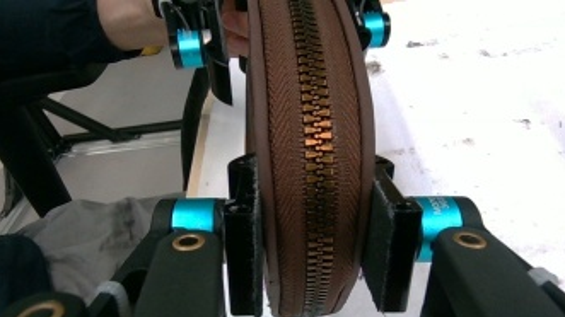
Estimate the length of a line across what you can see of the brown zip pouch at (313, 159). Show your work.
Physical size: about 2.9 cm
Edges: (258, 159), (372, 159)
Apparent size = 372 - 258 = 114 px
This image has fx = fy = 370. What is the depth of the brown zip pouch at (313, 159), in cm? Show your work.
Distance = focal length * physical size / apparent size = 370 * 2.9 / 114 = 9.4 cm
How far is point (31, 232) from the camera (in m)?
0.379
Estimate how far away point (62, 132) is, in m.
1.657
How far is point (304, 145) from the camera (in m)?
0.089
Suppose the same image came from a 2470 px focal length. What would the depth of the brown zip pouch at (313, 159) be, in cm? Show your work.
Distance = focal length * physical size / apparent size = 2470 * 2.9 / 114 = 62.8 cm
